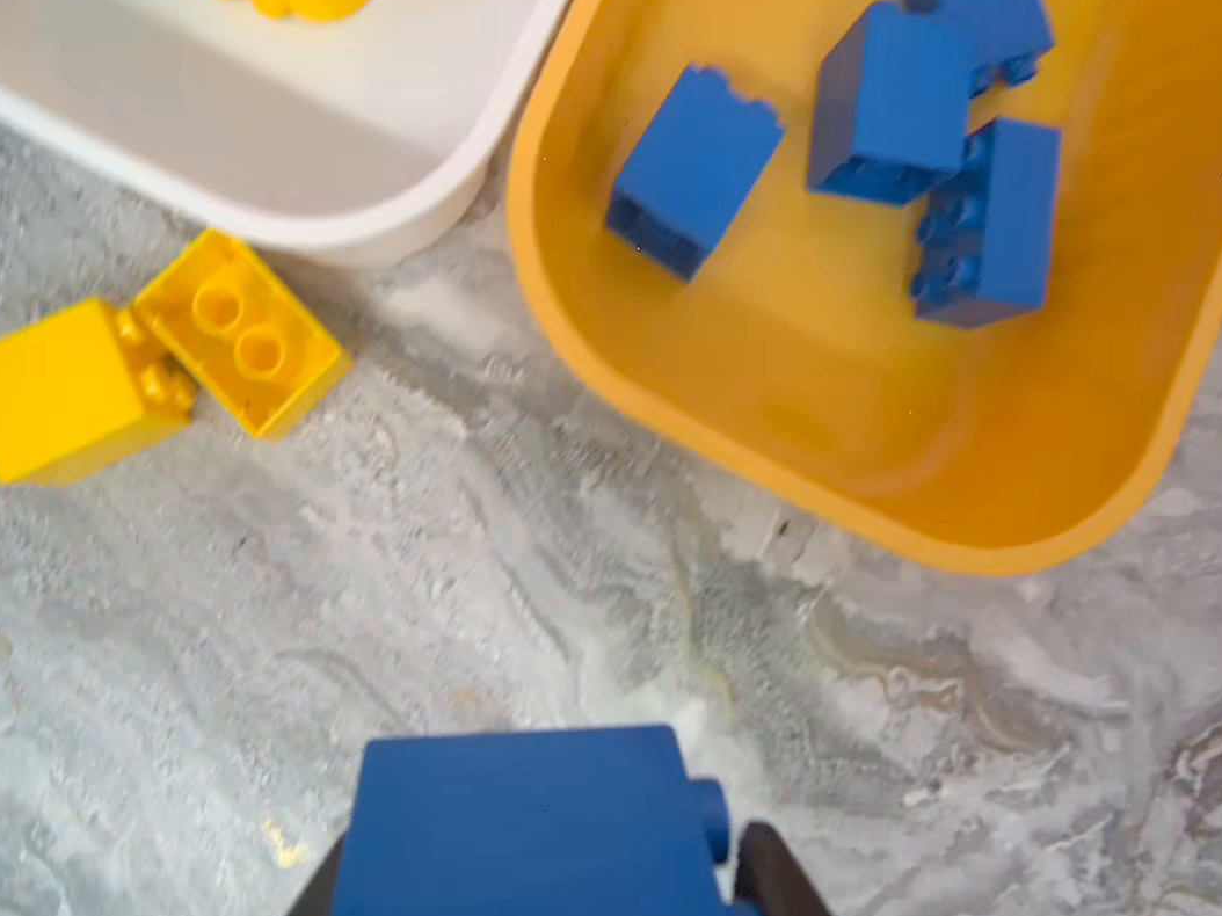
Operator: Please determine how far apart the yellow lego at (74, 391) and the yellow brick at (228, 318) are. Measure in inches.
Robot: Around 1.6 in.
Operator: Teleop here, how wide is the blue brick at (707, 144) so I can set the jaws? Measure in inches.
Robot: Around 1.2 in.
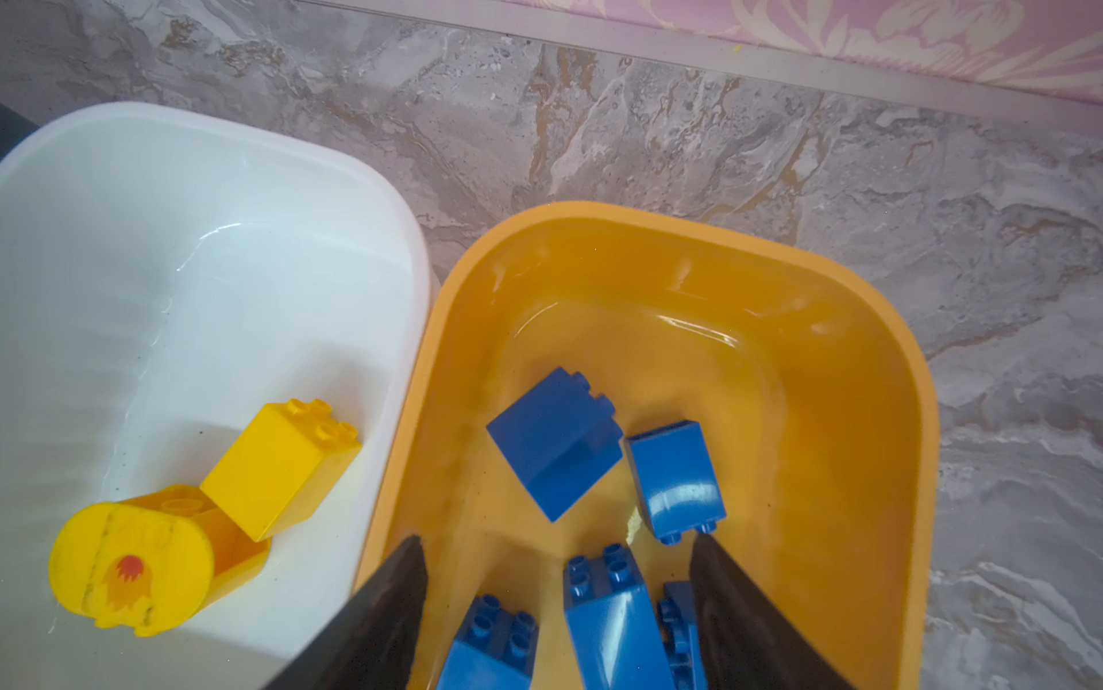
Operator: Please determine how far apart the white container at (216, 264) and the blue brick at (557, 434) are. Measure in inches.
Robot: Around 7.4 in.
